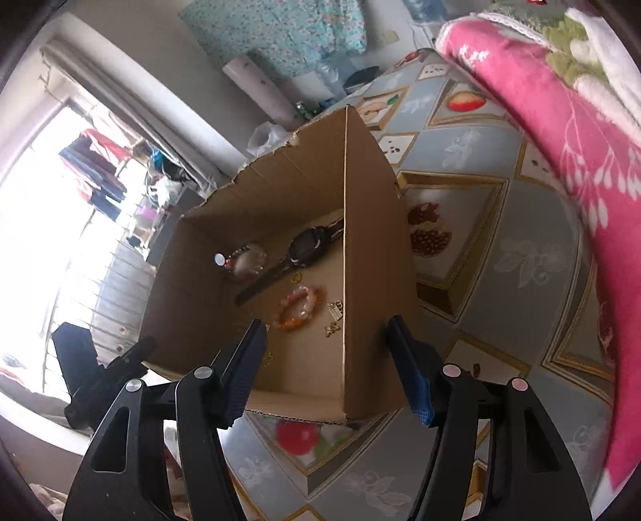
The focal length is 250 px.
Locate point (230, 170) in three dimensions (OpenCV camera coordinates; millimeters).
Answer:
(-780, -754, 1780)

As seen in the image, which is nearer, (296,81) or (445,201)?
(445,201)

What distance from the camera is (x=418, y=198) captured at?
0.242 m

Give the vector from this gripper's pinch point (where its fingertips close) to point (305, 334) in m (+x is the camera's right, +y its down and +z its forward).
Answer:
(-0.023, 0.034, 0.115)

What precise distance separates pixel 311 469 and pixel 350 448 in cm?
5.0

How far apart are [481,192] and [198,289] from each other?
0.377 m

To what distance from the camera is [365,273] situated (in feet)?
0.392

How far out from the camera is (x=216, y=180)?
5.737 ft

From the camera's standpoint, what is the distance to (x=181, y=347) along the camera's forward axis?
0.935 feet

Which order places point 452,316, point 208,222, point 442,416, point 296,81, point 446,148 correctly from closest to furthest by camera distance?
point 442,416 → point 452,316 → point 446,148 → point 208,222 → point 296,81

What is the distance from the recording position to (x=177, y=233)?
1.040ft

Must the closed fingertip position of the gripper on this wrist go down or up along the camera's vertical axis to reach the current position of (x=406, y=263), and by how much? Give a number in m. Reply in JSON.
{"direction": "up", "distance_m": 0.037}

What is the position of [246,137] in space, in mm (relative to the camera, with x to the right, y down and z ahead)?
(-614, -976, 1644)

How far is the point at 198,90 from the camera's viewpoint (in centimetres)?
126.6

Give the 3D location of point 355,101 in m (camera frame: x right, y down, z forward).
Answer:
(0.061, -0.344, 0.439)

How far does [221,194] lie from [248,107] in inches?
73.57

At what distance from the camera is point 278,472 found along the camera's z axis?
184mm

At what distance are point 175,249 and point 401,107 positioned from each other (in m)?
0.414

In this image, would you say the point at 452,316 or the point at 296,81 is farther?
the point at 296,81

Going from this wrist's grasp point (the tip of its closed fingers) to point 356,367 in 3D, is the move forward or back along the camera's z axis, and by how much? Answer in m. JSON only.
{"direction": "back", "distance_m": 0.035}

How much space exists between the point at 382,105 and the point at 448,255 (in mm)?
331

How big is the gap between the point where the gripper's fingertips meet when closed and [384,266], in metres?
0.050

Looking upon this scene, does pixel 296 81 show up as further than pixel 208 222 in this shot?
Yes

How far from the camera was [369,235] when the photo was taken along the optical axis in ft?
0.451

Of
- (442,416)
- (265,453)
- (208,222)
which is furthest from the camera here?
(208,222)

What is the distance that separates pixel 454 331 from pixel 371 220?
10.8cm

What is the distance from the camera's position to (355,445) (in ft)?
0.543
